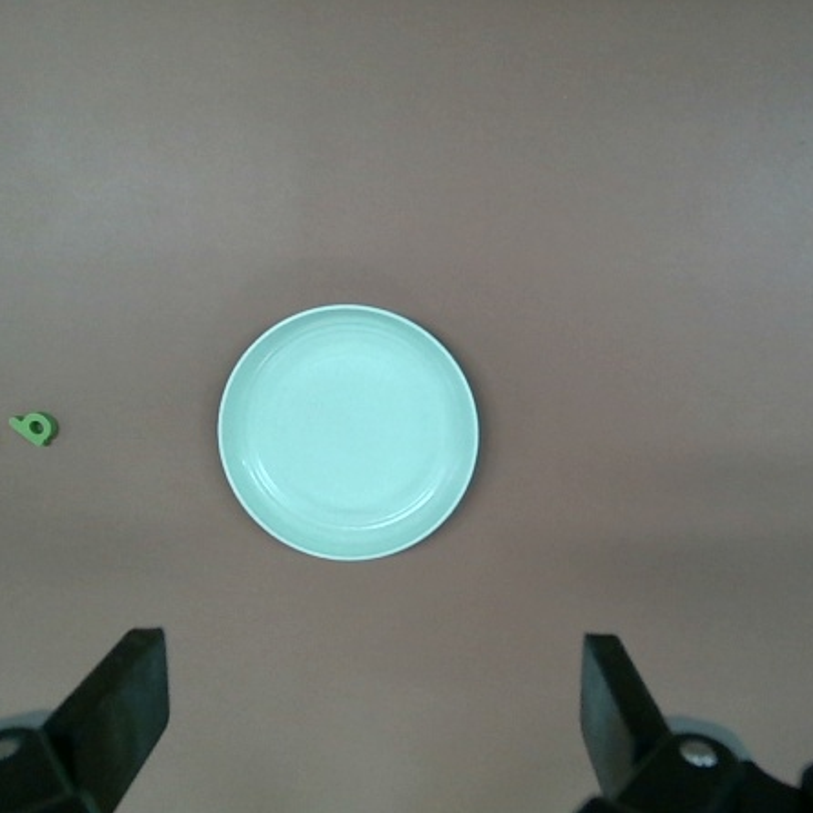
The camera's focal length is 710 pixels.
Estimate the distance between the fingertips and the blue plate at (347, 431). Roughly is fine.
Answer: Something like 0.40 meters.
